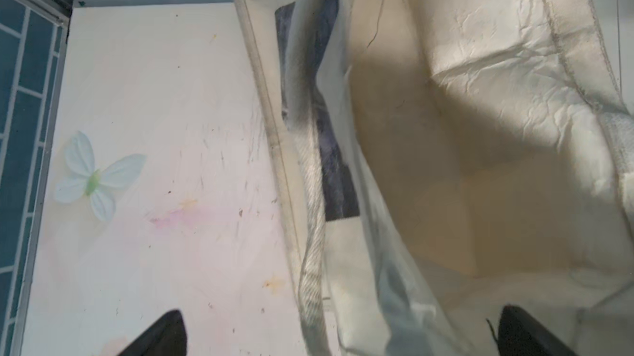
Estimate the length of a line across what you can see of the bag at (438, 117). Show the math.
Actual size ≈ 32.7 cm
Edge pixels: (271, 152), (615, 82)
Size in the image = √((615 − 271)² + (152 − 82)²) = 351 px
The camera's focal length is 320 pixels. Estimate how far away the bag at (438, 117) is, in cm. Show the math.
Depth = focal length × actual size / size in the image = 320 × 32.7 / 351 = 29.8 cm
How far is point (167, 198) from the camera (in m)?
0.387
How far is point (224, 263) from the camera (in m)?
0.371
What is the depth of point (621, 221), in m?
0.193
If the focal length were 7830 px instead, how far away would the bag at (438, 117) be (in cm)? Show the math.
Depth = focal length × actual size / size in the image = 7830 × 32.7 / 351 = 729.5 cm
